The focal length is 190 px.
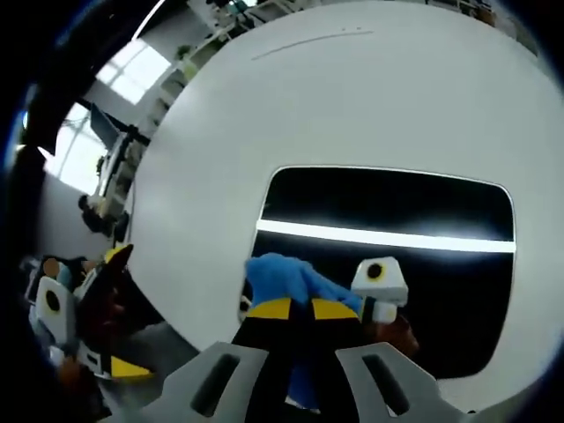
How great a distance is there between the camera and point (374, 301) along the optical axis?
0.330 ft

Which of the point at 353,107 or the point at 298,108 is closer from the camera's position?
the point at 353,107

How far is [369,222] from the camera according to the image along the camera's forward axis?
127mm

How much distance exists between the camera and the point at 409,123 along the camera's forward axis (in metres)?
0.14

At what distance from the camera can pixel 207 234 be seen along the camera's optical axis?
0.20 meters

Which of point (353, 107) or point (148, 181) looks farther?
point (148, 181)

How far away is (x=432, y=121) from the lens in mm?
127

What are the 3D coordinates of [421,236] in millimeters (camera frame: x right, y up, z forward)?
(91, -15, 107)

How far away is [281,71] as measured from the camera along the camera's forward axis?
0.837 ft

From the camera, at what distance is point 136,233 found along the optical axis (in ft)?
1.05

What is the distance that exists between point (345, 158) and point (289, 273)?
4.32 inches

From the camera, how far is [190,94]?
464mm

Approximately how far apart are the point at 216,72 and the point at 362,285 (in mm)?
669

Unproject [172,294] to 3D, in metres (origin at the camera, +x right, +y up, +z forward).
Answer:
(-0.168, -0.112, 0.203)

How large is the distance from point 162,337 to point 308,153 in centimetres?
29.4

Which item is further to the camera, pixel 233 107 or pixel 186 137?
pixel 186 137

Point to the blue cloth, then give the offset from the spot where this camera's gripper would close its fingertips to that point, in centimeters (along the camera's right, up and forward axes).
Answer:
[286, 277], offset (-1.4, 1.6, -1.5)

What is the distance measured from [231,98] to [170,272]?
1.059ft
